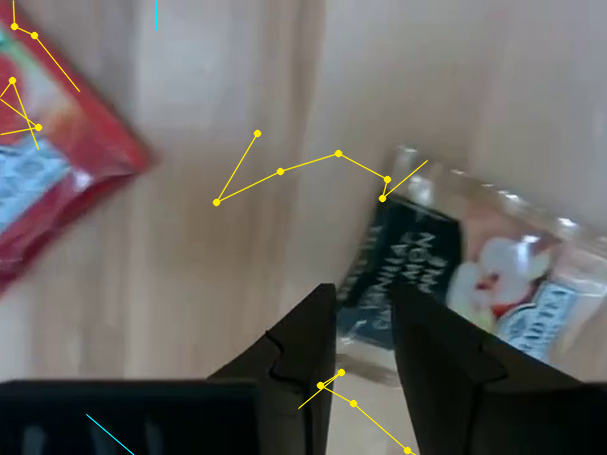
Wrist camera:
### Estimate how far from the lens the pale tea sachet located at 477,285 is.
Approx. 11.4 cm

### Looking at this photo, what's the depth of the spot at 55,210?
Approx. 10.9 cm

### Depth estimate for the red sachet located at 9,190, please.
Approx. 10.7 cm

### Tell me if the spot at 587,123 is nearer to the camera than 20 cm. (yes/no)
Yes

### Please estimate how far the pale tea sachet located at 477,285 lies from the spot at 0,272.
Approx. 13.1 cm

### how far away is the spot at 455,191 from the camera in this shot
Approx. 10.7 cm

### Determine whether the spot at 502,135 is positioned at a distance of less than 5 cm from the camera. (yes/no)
No

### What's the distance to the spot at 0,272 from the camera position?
Approx. 11.5 cm

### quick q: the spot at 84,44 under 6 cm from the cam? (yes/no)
No

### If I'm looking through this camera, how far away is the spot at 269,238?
Approx. 11.3 cm

